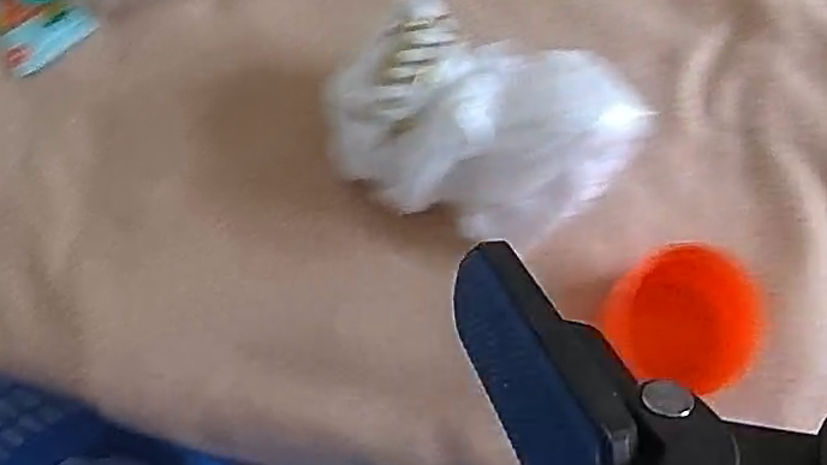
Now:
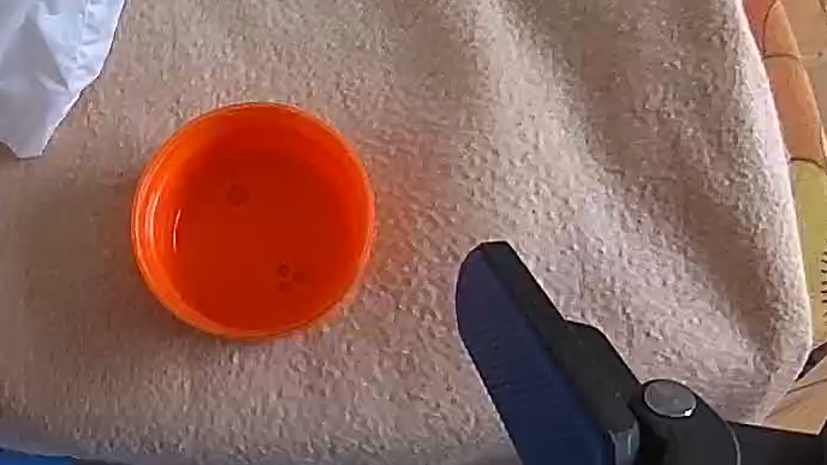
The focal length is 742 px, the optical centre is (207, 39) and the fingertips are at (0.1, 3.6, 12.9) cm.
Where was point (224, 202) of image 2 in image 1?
[650, 310]
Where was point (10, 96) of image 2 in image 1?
[522, 212]
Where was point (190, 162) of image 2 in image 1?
[645, 278]
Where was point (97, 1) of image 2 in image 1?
[615, 157]
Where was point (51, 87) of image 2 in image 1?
[554, 210]
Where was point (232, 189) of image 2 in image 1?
[653, 301]
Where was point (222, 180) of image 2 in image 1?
[649, 294]
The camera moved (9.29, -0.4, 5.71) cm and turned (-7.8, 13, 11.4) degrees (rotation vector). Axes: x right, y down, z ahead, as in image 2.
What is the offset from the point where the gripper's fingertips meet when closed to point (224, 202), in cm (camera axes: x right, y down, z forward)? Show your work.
Match in image 1: (650, 310)
Lens distortion: too large to triangulate
Depth by eye ~ 14.7 cm
Right of the camera = (x - centre x) * depth / focal length = (224 - 207) * 14.7 / 742 = 0.3 cm
Down from the camera = (y - centre y) * depth / focal length = (202 - 39) * 14.7 / 742 = 3.2 cm
From the fingertips = (right, down, depth) - fingertips = (0.3, 3.2, 14.7) - (0.1, 3.6, 12.9) = (0.2, -0.4, 1.8) cm
Between the fingers? no
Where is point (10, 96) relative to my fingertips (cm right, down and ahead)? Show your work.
Match in image 1: (522, 212)
Lens distortion: too large to triangulate
Depth by eye ~ 15.6 cm
Right of the camera ~ -4.3 cm
Down from the camera ~ 1.2 cm
From the fingertips = (right, down, depth) - fingertips = (-4.3, 1.2, 15.6) - (0.1, 3.6, 12.9) = (-4.4, -2.4, 2.7) cm
Between the fingers? no
